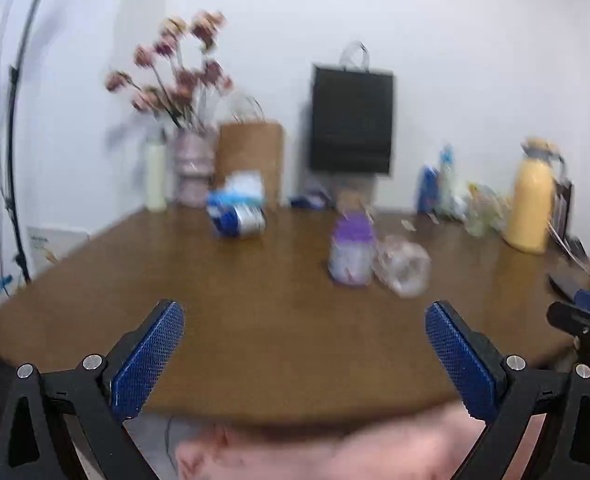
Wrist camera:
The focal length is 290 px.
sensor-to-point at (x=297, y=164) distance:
903mm.
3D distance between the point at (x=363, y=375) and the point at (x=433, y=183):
862mm.
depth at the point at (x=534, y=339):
262mm.
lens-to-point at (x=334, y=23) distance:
745mm.
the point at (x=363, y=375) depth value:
243mm.
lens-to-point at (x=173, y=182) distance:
874mm.
